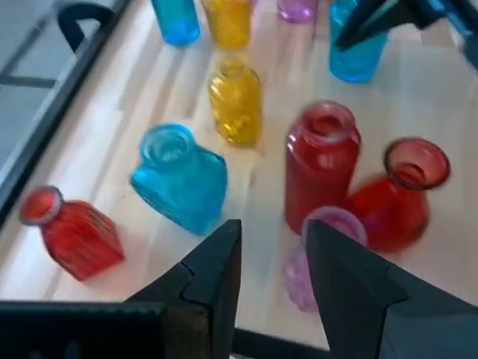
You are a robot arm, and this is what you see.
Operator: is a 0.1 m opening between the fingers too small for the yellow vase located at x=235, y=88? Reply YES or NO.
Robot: NO
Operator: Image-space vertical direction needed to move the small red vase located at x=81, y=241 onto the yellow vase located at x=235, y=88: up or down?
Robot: Up
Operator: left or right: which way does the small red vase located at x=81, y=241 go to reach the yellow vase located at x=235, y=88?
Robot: Right
